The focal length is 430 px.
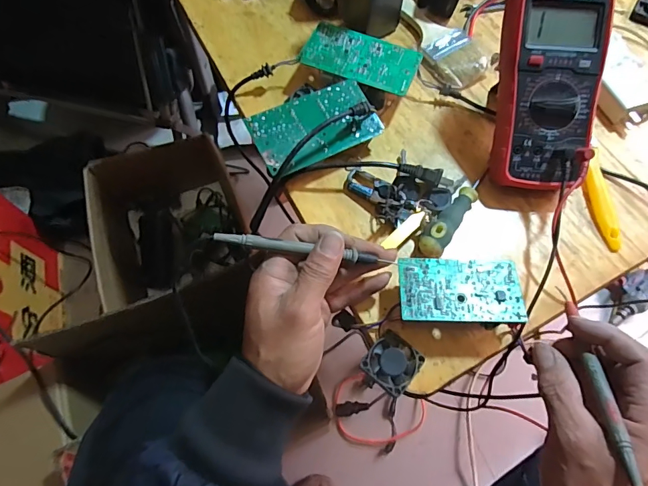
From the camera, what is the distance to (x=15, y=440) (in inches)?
22.89

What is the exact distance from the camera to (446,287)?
34.6cm

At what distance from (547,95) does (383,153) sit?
163 millimetres

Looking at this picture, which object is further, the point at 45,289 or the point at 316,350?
the point at 45,289

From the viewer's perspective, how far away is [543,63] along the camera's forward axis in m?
0.370

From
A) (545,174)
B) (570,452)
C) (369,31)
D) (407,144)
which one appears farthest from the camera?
(369,31)

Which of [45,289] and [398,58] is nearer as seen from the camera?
[398,58]

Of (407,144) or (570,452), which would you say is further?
(407,144)

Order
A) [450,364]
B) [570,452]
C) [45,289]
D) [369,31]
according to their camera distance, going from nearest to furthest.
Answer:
1. [570,452]
2. [450,364]
3. [369,31]
4. [45,289]

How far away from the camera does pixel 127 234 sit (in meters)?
0.917

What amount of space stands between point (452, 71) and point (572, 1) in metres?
0.139

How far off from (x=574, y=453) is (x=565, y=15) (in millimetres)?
356

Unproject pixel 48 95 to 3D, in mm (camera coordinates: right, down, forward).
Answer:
(-732, -395, 1174)

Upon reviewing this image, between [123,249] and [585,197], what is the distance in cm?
81.5

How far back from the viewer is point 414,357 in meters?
0.347

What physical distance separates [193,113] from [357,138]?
60.7cm

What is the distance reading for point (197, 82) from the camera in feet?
2.957

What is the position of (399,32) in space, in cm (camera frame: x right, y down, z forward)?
(9.4, -26.2, 51.7)

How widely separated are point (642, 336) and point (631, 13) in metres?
0.684

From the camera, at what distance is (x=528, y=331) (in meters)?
0.368

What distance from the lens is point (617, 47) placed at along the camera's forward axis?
0.480 m

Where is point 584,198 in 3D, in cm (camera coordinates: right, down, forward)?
(26.3, -4.6, 41.6)

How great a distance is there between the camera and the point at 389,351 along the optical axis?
35.0cm
